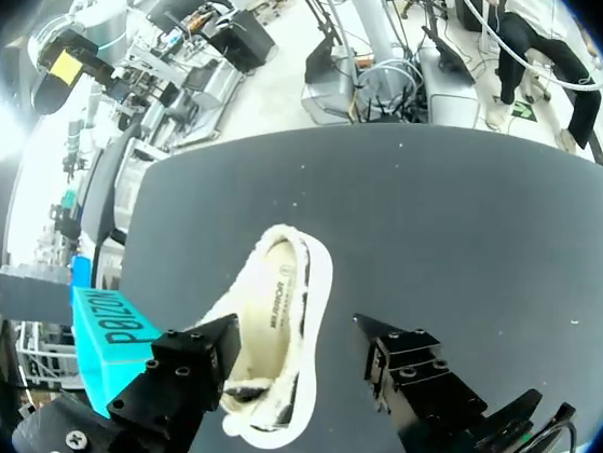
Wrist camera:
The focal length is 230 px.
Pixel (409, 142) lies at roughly twenty-three centimetres from the camera.
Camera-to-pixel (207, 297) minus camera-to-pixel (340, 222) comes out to six centimetres.
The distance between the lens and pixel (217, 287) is thirty centimetres.
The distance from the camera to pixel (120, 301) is forty-two centimetres.
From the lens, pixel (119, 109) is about two hundred twenty-two centimetres away.
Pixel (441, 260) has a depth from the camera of nineteen centimetres.
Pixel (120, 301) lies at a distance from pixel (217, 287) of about thirty-seven centimetres.
